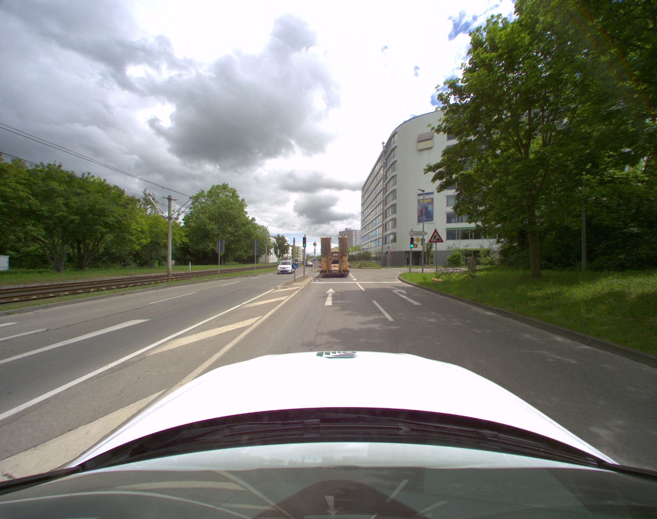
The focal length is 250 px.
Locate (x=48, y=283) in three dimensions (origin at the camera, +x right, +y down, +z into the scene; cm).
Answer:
(-1813, 160, 1565)

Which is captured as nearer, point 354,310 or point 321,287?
point 354,310

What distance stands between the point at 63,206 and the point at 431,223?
51.1 m

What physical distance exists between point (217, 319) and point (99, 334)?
2.30 meters

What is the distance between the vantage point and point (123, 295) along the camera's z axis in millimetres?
11114

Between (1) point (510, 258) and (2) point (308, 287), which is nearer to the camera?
(2) point (308, 287)

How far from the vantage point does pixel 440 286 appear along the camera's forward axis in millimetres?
11556

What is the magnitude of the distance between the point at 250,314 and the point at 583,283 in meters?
9.90

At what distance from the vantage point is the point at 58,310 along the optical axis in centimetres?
788

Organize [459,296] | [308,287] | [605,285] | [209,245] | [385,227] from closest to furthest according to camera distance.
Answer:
1. [605,285]
2. [459,296]
3. [308,287]
4. [209,245]
5. [385,227]

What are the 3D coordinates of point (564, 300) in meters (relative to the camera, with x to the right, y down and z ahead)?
(6.06, 1.10, 6.43)

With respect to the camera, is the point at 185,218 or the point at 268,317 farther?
the point at 185,218

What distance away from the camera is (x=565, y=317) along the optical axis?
216 inches

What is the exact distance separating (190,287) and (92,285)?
6.78 meters

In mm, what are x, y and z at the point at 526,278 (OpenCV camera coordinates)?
(7534, 787, 9563)

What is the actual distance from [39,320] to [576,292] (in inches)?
567

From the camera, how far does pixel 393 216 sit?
2254 inches

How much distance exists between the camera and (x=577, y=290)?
6.92 metres

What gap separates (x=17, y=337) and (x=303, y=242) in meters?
15.8

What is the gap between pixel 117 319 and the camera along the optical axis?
670cm

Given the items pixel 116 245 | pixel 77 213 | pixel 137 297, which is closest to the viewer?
pixel 137 297

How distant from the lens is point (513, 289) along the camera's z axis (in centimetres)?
869

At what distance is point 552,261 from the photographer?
18425mm
